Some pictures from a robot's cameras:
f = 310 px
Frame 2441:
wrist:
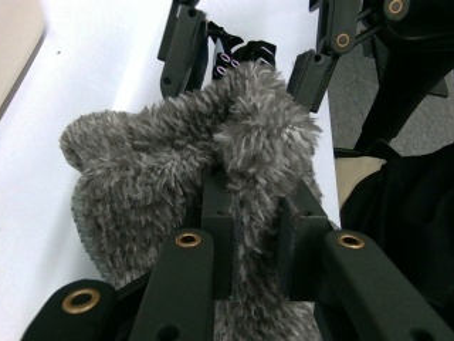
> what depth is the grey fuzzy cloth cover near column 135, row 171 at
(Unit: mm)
102 mm.
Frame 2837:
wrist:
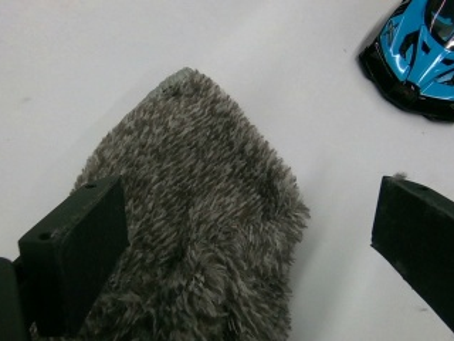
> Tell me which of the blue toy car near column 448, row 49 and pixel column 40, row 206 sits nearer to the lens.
Pixel column 40, row 206.
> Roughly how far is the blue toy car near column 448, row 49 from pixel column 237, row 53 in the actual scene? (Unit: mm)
116 mm.
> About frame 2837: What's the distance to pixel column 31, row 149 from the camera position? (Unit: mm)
152 mm.
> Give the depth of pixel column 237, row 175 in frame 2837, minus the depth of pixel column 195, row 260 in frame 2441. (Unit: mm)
83 mm.
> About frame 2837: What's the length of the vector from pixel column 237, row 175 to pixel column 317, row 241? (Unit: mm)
49 mm.
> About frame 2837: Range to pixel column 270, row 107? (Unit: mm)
172 mm.
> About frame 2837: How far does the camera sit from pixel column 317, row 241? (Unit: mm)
147 mm.
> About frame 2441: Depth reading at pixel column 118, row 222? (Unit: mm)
104 mm.
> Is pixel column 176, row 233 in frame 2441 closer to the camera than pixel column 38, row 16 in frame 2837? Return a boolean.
True
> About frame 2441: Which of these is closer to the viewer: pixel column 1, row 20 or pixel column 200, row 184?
Pixel column 200, row 184.
